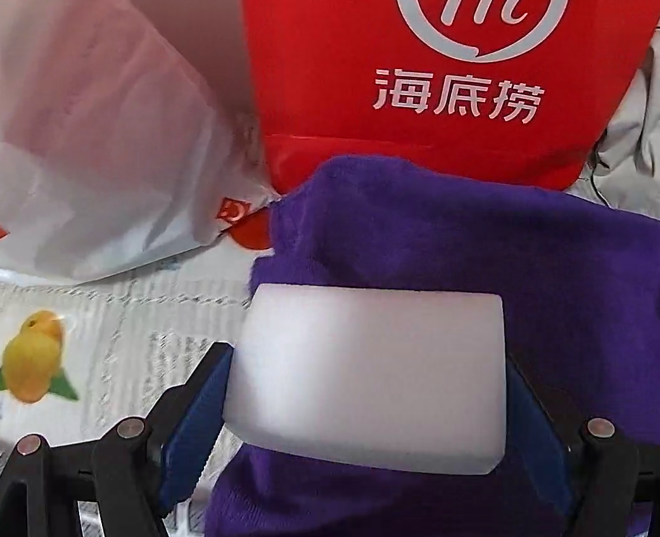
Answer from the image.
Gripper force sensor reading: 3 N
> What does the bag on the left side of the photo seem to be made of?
It seems to be made of thin plastic.
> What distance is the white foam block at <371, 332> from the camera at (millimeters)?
109 mm
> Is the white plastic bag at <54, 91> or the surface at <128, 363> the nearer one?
the white plastic bag at <54, 91>
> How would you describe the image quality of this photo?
Slightly soft, but objects are clear
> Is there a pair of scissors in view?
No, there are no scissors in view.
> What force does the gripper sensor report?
The gripper sensor reports a force of 3 N.
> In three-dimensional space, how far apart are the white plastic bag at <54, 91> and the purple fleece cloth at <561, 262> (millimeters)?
297 mm
